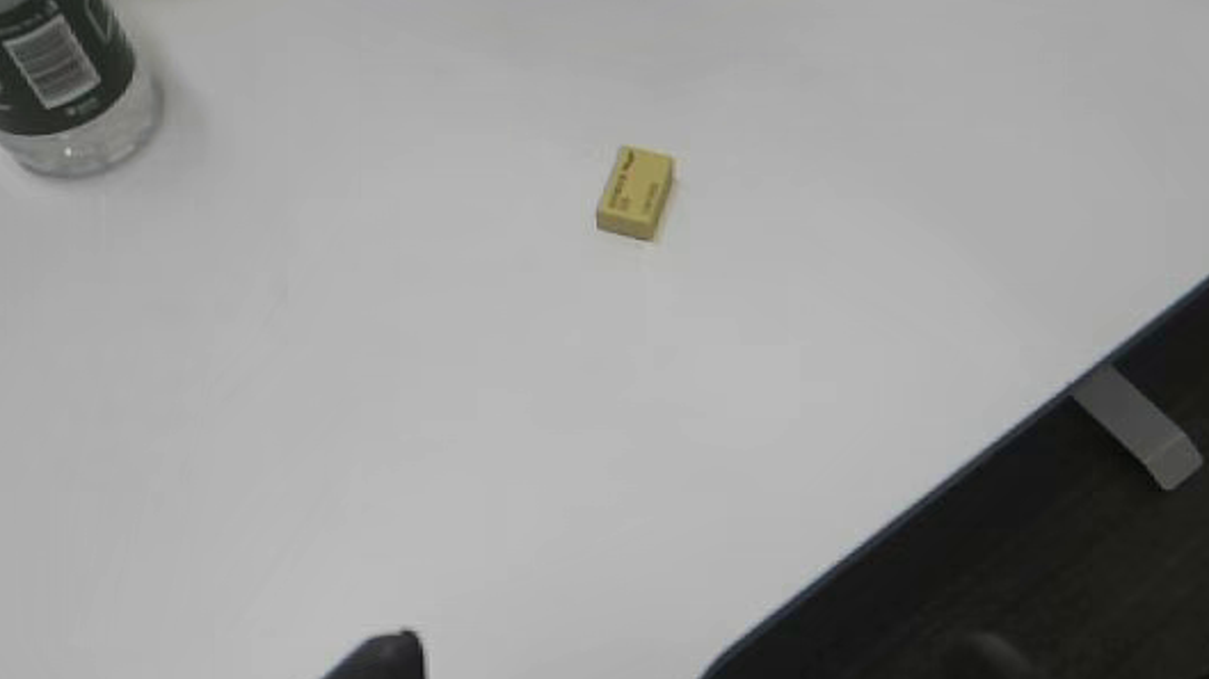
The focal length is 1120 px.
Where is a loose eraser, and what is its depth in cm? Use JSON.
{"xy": [638, 193], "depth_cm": 40.1}
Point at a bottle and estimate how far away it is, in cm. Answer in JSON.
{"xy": [26, 33], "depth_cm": 34.7}
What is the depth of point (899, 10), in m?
0.464
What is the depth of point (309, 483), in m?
0.355
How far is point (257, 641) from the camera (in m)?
0.330
